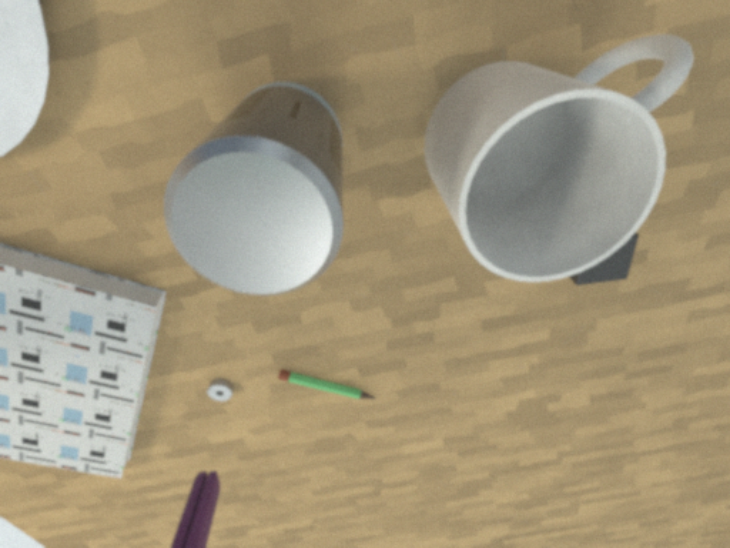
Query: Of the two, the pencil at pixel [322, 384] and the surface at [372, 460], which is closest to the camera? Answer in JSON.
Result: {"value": "pencil at pixel [322, 384]"}
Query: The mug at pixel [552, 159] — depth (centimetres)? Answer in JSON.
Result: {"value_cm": 26.5}
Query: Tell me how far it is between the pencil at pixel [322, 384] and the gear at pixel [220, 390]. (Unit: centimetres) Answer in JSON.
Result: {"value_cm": 9.0}
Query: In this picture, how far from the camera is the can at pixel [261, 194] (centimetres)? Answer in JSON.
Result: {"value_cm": 14.5}
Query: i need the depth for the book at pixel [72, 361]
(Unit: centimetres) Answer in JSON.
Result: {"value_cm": 31.9}
